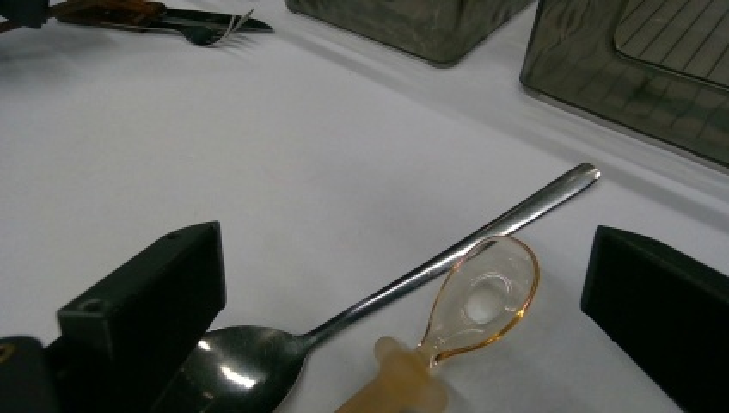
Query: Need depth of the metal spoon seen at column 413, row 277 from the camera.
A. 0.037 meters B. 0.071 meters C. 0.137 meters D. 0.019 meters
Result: C
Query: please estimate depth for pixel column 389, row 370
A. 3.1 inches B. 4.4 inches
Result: B
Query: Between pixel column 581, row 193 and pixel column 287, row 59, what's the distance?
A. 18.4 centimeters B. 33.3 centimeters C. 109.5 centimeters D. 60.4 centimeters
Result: A
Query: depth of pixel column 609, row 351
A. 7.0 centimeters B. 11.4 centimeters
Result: B
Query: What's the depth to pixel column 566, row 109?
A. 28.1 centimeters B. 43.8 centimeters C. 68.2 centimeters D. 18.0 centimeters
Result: D
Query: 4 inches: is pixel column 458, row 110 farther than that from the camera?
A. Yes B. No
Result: A
